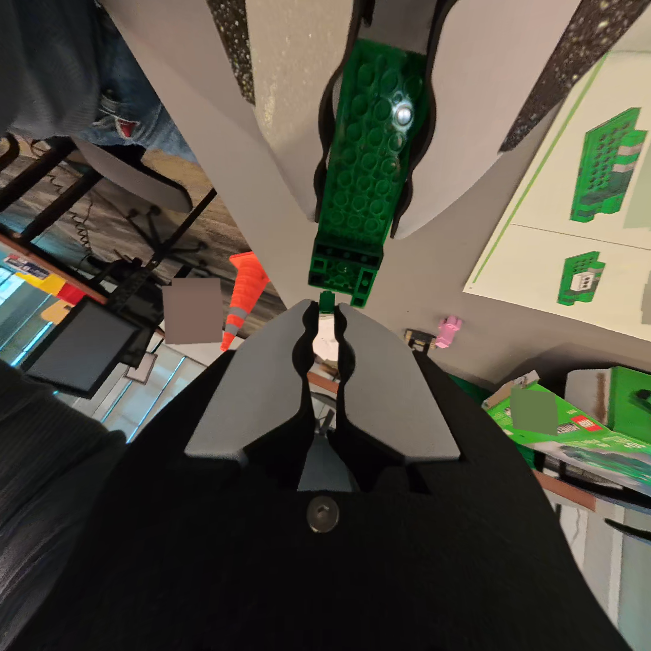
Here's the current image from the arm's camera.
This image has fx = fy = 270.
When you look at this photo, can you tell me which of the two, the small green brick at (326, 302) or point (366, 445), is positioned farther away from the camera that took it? It would be the small green brick at (326, 302).
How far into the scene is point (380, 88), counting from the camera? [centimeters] Somewhere near 9.4 centimeters.
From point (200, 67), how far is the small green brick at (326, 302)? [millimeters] Straight line: 233 millimeters.
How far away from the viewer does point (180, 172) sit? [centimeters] Somewhere near 152.2 centimeters.
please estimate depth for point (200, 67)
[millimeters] It's 217 millimeters away.
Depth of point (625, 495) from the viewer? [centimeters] Around 65.2 centimeters.
